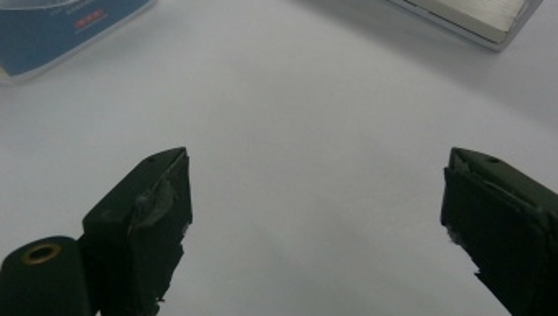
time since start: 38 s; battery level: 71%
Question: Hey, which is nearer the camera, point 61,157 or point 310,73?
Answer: point 61,157

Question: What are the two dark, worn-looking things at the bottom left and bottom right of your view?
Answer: They are the fingers of my gripper.

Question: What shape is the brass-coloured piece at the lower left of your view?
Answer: It is a round ring.

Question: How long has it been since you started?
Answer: 38 seconds

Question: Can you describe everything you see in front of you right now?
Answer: I see a plain pale surface between the two dark fingers of my gripper. At the top left is part of a blue item with a clear edge, and at the top right is the corner of a pale object with a grey edge. Nothing is between my fingers.

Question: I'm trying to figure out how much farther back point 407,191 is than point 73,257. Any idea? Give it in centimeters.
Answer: 12.1

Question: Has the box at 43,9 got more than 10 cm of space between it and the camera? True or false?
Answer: True.

